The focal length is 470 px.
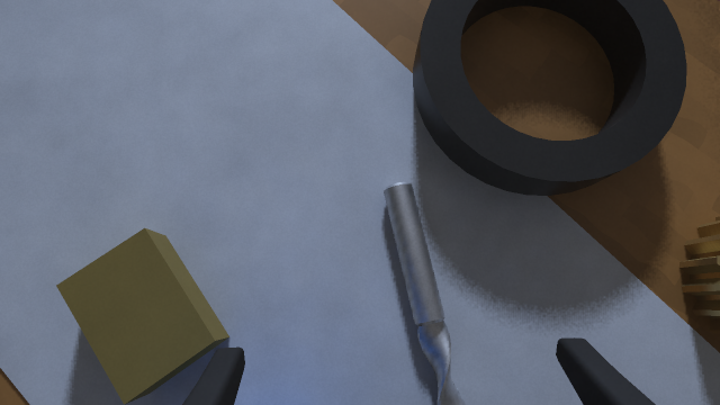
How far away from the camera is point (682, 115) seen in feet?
0.70

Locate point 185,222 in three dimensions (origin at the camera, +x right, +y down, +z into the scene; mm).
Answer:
(-74, 8, 200)

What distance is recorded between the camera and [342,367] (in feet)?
0.62

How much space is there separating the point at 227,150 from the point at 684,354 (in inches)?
8.19

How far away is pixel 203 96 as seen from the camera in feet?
0.69

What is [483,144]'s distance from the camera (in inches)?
7.22

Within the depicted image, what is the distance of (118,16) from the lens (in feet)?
0.72

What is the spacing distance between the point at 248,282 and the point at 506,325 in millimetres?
107

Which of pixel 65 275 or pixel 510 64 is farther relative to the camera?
pixel 510 64

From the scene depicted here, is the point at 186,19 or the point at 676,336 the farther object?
the point at 186,19

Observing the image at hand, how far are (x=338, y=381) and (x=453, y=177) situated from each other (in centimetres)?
9.8

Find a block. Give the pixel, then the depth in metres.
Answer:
(142, 314), 0.171 metres

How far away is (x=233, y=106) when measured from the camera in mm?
211

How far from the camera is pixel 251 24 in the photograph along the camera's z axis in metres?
0.22

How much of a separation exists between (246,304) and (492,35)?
0.16 metres

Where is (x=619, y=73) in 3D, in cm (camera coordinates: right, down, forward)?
(11.6, -5.8, 21.2)

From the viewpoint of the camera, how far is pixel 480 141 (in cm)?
18.4
